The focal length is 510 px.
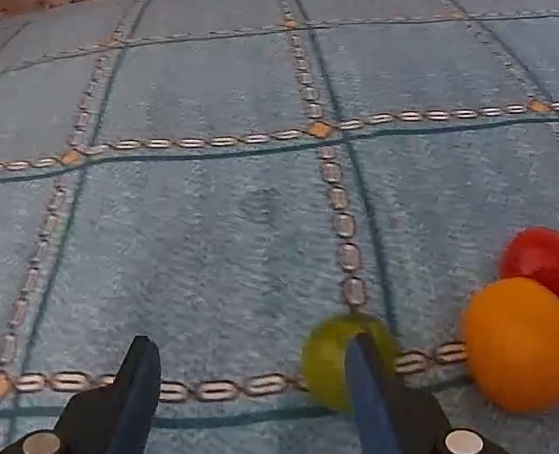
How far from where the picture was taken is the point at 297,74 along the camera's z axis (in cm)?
28.2

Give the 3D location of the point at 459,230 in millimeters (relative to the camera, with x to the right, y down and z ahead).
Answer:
(73, 2, 194)

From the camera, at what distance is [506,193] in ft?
0.677

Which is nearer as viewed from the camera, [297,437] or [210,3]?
[297,437]

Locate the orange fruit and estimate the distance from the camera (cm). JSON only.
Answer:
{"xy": [522, 344], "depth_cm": 12.8}

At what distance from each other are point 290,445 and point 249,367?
0.099ft

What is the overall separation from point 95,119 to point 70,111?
24 millimetres

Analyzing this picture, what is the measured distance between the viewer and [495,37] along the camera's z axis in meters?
0.307

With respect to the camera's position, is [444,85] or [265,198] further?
[444,85]

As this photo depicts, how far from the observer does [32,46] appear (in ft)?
1.159

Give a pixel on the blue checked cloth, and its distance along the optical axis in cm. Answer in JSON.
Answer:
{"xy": [224, 204], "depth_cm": 21.2}

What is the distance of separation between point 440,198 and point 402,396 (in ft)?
0.431

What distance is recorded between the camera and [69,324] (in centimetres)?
16.8

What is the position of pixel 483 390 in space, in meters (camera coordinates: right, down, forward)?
(0.062, 0.049, 0.138)

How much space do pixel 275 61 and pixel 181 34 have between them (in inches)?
3.31

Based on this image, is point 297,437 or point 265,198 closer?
point 297,437

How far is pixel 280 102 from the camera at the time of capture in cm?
26.3

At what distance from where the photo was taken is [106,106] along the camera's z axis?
27.0 cm

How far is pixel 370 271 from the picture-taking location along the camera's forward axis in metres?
0.185
